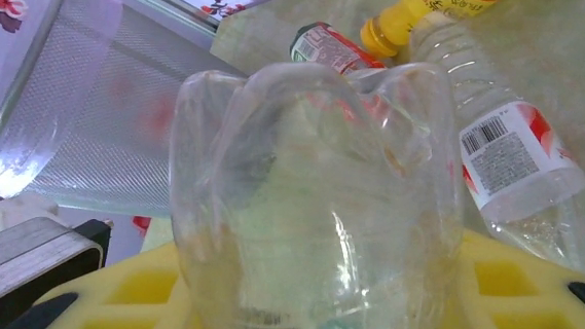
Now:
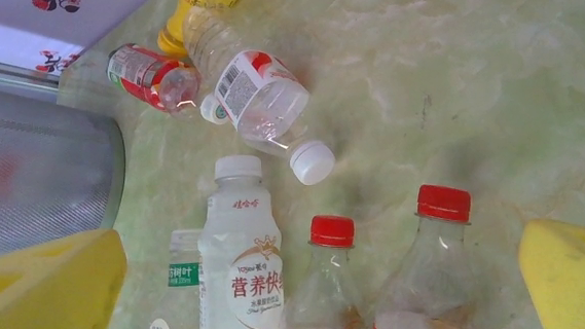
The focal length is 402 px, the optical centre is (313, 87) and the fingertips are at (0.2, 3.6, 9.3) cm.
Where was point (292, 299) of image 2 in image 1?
out of view
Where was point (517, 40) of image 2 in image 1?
out of view
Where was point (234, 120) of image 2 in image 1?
[482, 195]
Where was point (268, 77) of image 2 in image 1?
[557, 158]
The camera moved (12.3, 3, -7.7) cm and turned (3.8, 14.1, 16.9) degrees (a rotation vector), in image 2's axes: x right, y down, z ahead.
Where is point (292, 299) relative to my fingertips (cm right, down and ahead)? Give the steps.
In image 1: out of view, so can't triangulate
Estimated depth ≈ 30.0 cm
Right of the camera ≈ -1.6 cm
Down from the camera ≈ 16.0 cm
From the fingertips = (right, down, depth) - fingertips = (-1.6, 16.0, 30.0) - (0.2, 3.6, 9.3) = (-1.8, 12.4, 20.7) cm
Between the fingers? no
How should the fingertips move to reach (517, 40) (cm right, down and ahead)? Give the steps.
In image 1: out of view, so can't triangulate
Estimated depth ≈ 25.9 cm
Right of the camera ≈ 13.3 cm
Down from the camera ≈ -3.0 cm
From the fingertips = (right, down, depth) - fingertips = (13.3, -3.0, 25.9) - (0.2, 3.6, 9.3) = (13.1, -6.6, 16.6) cm
Between the fingers? no
